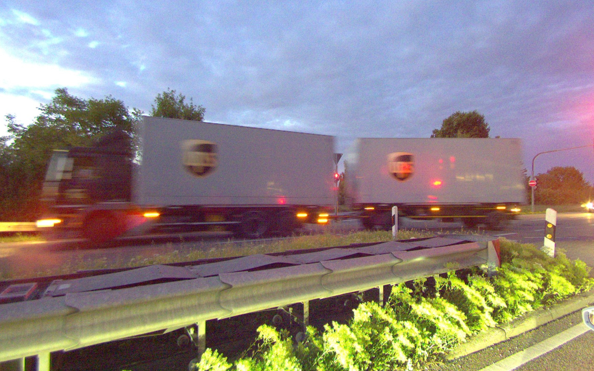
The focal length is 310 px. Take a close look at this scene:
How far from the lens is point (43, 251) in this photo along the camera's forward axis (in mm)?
8978

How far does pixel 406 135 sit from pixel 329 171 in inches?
163

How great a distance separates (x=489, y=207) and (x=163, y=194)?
13.9 m

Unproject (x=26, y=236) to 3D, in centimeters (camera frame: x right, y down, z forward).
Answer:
(-1001, 181, 1155)

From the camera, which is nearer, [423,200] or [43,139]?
[423,200]

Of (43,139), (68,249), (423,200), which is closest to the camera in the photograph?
(68,249)

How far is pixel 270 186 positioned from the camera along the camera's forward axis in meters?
11.6

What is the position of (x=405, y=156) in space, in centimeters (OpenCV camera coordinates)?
(481, -122, 1380)

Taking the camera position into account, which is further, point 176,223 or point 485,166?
point 485,166

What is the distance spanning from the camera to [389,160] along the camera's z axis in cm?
1377

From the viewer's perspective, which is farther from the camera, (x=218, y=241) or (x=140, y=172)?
(x=218, y=241)

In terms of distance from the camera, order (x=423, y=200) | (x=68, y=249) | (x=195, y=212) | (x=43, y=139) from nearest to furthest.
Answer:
(x=68, y=249), (x=195, y=212), (x=423, y=200), (x=43, y=139)

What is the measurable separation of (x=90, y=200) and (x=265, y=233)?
5594 millimetres

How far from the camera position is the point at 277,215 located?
1200 cm

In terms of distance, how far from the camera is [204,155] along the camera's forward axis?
10715 mm

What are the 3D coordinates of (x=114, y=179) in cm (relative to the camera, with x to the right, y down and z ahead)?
(-564, -17, 968)

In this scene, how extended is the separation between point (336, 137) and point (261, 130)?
10.9 feet

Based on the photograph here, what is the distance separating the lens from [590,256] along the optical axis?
725 cm

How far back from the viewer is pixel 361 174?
1498 cm

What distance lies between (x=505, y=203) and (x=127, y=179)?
15.1m

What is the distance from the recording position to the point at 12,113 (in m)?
15.1

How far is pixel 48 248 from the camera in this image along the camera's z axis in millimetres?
9433

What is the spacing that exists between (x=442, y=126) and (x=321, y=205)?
35.2 metres
